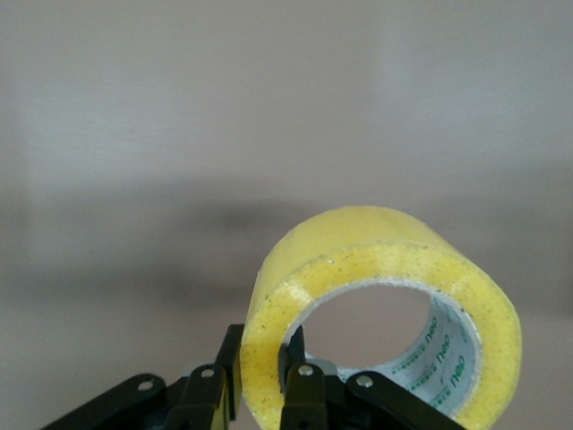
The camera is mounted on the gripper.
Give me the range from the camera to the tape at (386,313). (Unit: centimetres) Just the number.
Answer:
38.1
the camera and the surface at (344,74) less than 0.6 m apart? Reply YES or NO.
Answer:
YES
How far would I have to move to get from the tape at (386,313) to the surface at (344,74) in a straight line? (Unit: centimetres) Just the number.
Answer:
25.6
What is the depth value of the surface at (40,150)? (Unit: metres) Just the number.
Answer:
0.388
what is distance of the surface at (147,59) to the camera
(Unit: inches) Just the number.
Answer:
14.1
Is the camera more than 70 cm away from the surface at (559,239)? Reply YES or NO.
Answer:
NO
